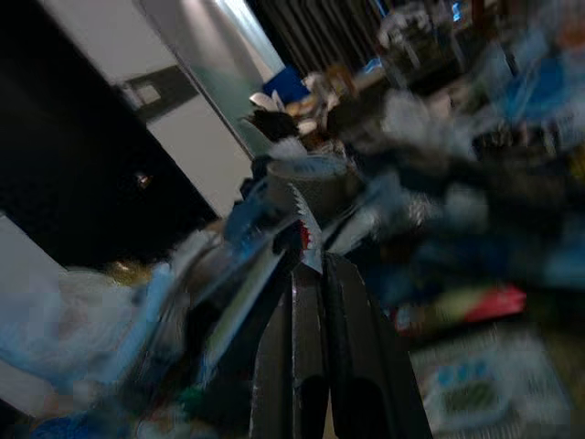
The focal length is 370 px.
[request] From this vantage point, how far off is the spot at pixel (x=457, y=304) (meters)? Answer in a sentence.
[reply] The estimated depth of the spot at pixel (x=457, y=304) from the camera is 0.244 meters.
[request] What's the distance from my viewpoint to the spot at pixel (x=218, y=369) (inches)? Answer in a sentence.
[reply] The depth of the spot at pixel (x=218, y=369) is 12.3 inches.
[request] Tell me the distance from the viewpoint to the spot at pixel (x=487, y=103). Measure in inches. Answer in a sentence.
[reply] From where the picture was taken, the spot at pixel (x=487, y=103) is about 12.5 inches away.
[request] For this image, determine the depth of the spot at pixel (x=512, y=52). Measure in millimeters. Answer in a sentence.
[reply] The range from the camera to the spot at pixel (x=512, y=52) is 303 millimeters.
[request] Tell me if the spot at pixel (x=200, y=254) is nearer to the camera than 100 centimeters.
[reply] Yes
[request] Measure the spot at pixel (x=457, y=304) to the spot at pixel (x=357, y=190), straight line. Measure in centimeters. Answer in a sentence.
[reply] The estimated distance from the spot at pixel (x=357, y=190) to the spot at pixel (x=457, y=304) is 13.7 centimeters.
